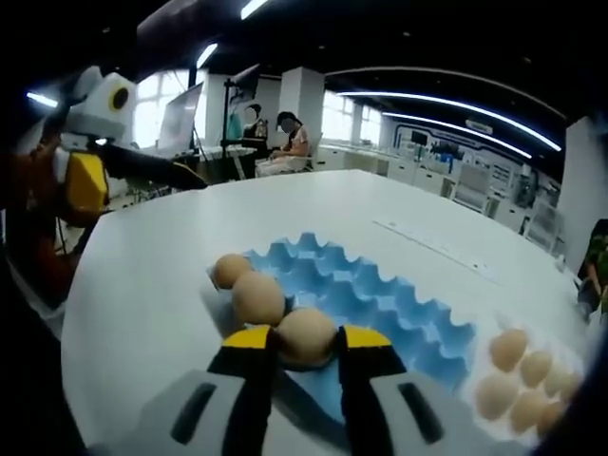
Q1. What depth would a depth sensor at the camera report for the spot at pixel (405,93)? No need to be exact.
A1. 3507 mm

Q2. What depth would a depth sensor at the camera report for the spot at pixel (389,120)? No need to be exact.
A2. 5609 mm

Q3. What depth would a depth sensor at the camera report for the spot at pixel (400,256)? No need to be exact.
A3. 293 mm

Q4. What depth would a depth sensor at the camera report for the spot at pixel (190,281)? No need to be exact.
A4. 204 mm

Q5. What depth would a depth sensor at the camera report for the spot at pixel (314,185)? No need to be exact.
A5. 638 mm

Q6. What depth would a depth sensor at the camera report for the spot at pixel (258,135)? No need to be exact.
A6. 2338 mm

